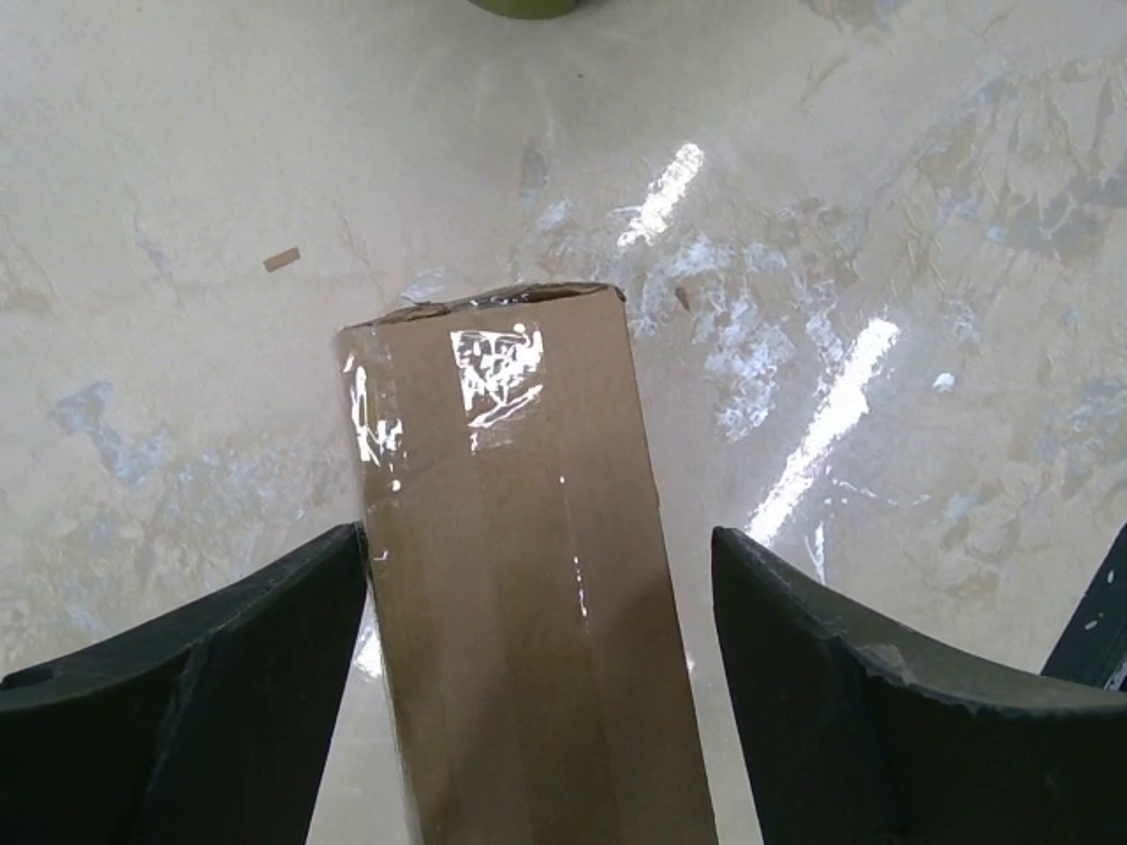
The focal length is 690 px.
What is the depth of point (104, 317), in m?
0.33
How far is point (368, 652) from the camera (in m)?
0.32
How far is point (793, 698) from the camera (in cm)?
9.6
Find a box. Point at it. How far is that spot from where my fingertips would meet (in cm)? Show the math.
Where the fingertips would meet: pixel (536, 541), depth ≈ 14.8 cm
Box: pixel (537, 676), depth ≈ 13.4 cm
Ahead = object depth - fingertip depth = 13.4 - 14.8 = -1.4 cm
Right of the fingertips ≈ 0.1 cm
Down from the fingertips ≈ 2.4 cm
Straight-line distance = sqrt(ahead^2 + right^2 + down^2) = sqrt((-1.4)^2 + 0.1^2 + 2.4^2) = 2.8 cm
